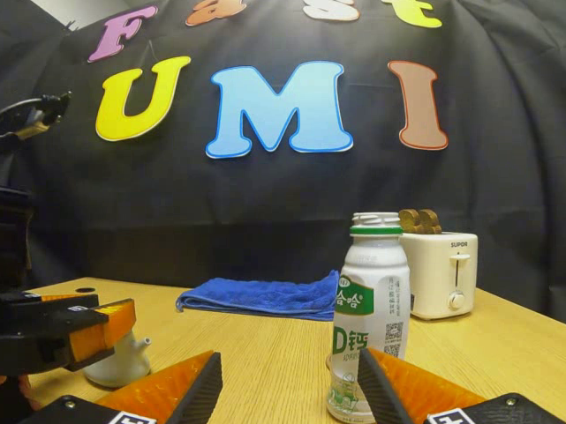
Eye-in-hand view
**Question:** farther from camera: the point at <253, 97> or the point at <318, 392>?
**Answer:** The farther one is the point at <253, 97>.

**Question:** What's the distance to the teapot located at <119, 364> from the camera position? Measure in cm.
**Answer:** The depth is 20.1 cm.

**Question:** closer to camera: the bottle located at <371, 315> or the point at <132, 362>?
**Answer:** Should be the bottle located at <371, 315>.

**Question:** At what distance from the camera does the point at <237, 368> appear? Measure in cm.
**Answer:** The depth is 28.2 cm.

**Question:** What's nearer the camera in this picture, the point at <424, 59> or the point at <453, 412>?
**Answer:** The point at <453, 412> is the nearer one.

